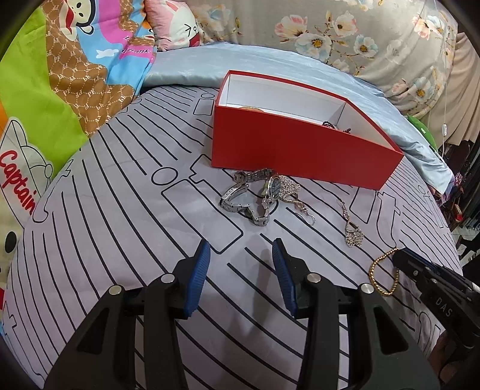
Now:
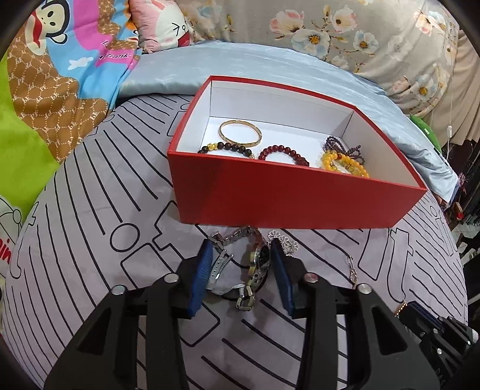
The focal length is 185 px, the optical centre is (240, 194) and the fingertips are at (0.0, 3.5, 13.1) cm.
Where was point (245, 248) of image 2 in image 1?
[262, 186]
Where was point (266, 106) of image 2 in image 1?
[274, 96]
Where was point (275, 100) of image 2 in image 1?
[281, 92]
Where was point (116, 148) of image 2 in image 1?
[149, 120]
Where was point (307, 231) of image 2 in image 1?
[306, 179]
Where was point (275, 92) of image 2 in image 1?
[282, 86]
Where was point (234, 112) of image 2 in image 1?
[247, 101]
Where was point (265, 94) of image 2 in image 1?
[274, 87]
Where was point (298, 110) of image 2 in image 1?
[299, 101]
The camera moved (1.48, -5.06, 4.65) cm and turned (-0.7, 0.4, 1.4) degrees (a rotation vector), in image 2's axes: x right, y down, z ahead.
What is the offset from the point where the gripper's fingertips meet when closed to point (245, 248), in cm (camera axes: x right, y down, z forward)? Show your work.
Same point in image 1: (262, 186)
Lens distortion: small
With the camera's turn undone = (262, 186) rotated by (0.7, -0.4, -1.4) degrees = (260, 183)
Disparity in y = 183 - 248 = -65 px
Pixels from centre = 183 - 194 = -11 px
Depth = (focal length × move down - pixels from centre × move ahead) / disparity = (185 × (-5.06) - (-11) × 4.65) / (-65) = (-936.1 - (-51.15)) / (-65) = -884.95 / (-65) = 13.6 cm
Right of the camera = (x - centre x) × depth / focal length = (245 - 240) × 13.6 / 185 = 0.4 cm
Down from the camera = (y - centre y) × depth / focal length = (248 - 194) × 13.6 / 185 = 4.0 cm
Offset = (right, down, depth) - fingertips = (0.4, 4.0, 13.6) - (0.0, 3.5, 13.1) = (0.4, 0.5, 0.5) cm
Between the fingers? yes
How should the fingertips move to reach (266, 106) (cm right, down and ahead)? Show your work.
Same point in image 1: (274, 96)
Lens distortion: too large to triangulate
Depth by eye ≈ 23.8 cm
Right of the camera ≈ 3.7 cm
Down from the camera ≈ -12.5 cm
Offset = (right, down, depth) - fingertips = (3.7, -12.5, 23.8) - (0.0, 3.5, 13.1) = (3.7, -16.0, 10.7) cm
Between the fingers? no
